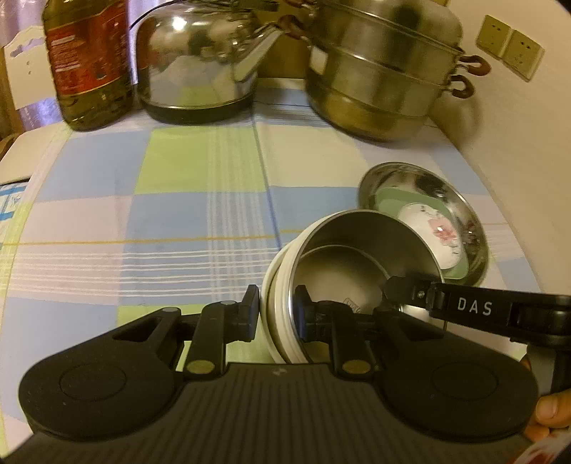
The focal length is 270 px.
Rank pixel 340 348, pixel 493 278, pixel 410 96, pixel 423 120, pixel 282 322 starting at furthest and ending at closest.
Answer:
pixel 423 120
pixel 410 96
pixel 493 278
pixel 282 322
pixel 340 348

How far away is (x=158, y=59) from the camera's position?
0.32m

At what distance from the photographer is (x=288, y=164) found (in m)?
0.38

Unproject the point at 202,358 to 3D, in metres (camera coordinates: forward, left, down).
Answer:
(0.063, 0.021, 0.036)

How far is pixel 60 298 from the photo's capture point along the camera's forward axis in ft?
0.69

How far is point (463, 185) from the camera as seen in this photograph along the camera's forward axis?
0.43m

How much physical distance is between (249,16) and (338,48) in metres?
0.15

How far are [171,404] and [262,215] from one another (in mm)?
280

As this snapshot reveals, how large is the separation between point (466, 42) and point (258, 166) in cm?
58.6

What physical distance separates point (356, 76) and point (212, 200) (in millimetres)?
284

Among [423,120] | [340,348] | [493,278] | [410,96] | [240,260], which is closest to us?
[340,348]

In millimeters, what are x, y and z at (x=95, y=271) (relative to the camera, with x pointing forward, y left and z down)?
(238, 201, 50)

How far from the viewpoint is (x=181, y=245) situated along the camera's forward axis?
28.0cm

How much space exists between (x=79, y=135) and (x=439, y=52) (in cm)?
61.5

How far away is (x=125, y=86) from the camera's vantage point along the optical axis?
0.37 metres

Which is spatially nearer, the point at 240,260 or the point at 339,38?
the point at 240,260

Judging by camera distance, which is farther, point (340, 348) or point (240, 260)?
point (240, 260)

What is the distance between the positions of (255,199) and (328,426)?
303 millimetres

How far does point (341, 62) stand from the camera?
0.35 meters

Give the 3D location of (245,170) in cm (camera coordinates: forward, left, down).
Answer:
(36.1, 4.7, -7.6)

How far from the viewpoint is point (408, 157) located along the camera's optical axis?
1.443 feet

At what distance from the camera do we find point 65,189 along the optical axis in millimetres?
291
